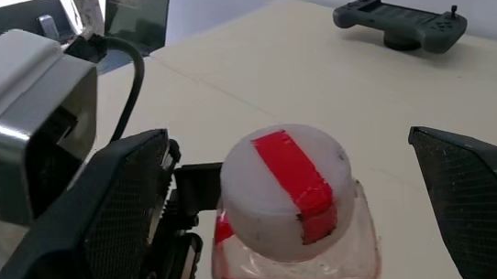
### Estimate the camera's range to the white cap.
0.087 m

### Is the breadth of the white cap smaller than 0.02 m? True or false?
false

